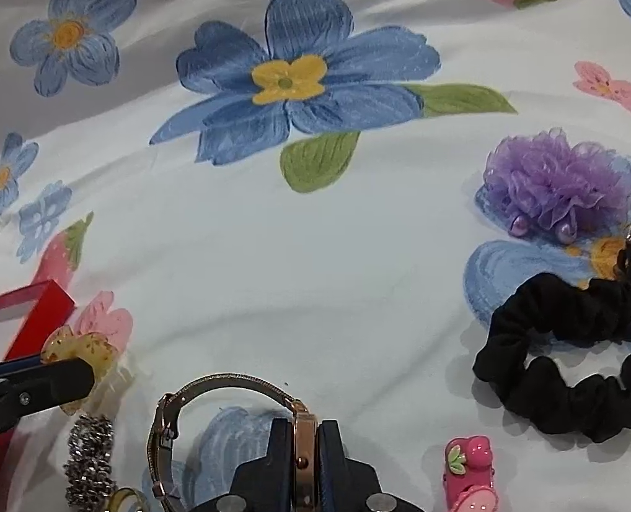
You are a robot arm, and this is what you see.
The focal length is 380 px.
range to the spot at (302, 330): 157 mm.
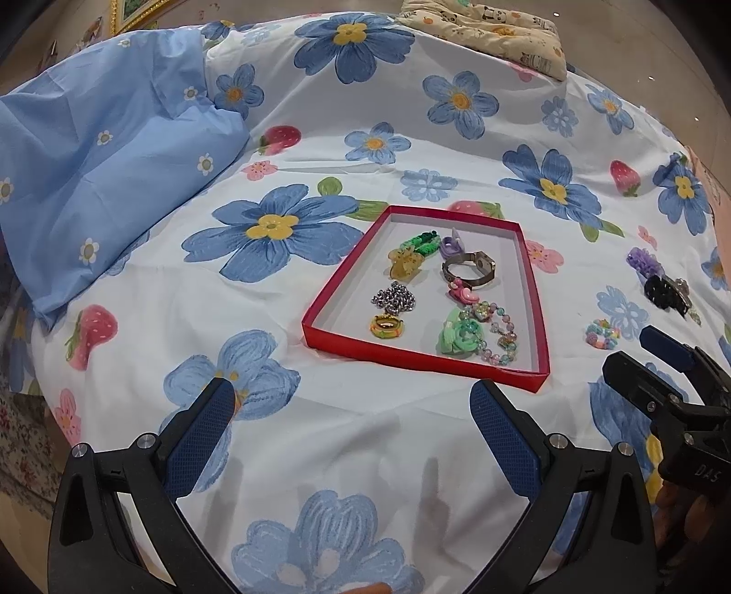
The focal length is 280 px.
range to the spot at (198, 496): 124 mm.
